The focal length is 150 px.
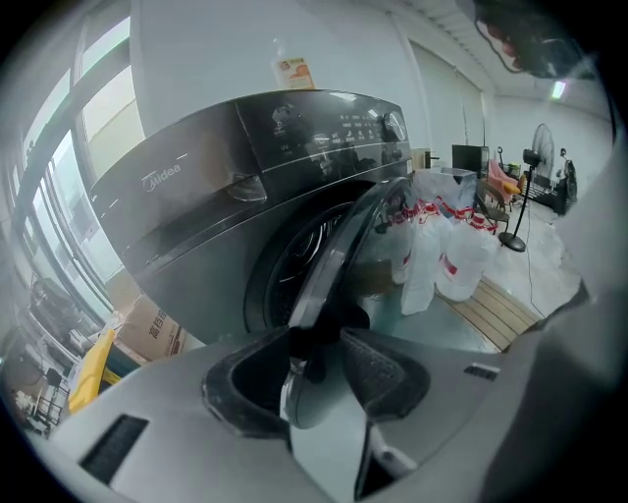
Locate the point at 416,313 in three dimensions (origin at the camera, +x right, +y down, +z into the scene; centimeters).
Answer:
(54.2, 31.5, 65.8)

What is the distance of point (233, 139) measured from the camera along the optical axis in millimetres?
126

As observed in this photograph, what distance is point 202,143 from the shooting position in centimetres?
11.2

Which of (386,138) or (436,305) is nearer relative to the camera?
(386,138)

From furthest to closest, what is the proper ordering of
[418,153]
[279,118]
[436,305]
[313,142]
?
[418,153] > [436,305] > [313,142] > [279,118]

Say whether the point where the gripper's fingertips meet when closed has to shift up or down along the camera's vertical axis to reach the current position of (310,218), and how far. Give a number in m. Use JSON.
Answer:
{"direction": "up", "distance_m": 0.107}

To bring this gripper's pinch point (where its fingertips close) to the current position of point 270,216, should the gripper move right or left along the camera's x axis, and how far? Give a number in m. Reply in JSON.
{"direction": "left", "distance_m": 0.063}

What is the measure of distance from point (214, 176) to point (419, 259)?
67.7 centimetres

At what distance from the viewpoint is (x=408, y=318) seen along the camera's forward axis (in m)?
0.650

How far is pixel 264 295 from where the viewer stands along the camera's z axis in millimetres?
232

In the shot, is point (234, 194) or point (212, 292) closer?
point (234, 194)

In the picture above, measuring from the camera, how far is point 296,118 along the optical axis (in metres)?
0.147

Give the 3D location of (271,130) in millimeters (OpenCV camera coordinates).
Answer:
(-49, -144, 140)

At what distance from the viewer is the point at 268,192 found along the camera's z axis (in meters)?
0.168

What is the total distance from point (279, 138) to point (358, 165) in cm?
13.7

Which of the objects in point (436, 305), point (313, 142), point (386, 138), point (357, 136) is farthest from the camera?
point (436, 305)

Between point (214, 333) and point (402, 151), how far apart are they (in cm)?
54.2

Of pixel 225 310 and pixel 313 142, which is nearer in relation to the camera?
pixel 313 142

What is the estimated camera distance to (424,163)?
1234 millimetres

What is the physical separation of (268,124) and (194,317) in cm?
28.2

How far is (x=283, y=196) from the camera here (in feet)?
0.587

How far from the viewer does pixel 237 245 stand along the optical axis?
17.5 centimetres

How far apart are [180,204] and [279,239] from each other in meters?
0.129

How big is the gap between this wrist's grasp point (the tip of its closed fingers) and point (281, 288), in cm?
15.5

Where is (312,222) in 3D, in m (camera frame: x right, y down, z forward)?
(-0.001, -0.049, 0.225)

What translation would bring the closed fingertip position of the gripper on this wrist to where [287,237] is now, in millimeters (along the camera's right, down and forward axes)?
(-45, -78, 102)

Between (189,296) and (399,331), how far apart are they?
817mm
